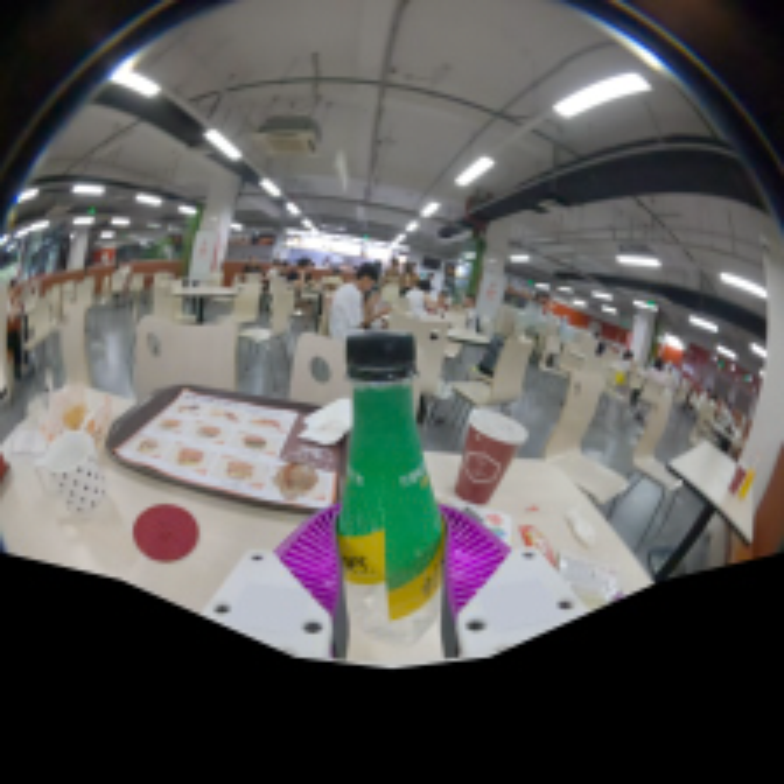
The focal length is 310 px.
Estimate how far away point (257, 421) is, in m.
0.505
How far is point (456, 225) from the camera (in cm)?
642.1
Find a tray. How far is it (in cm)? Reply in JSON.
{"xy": [327, 460], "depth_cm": 45.3}
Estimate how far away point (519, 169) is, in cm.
358.0
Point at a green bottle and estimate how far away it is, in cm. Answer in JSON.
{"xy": [390, 526], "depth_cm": 10.0}
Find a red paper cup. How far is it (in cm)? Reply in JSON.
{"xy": [495, 439], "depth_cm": 38.6}
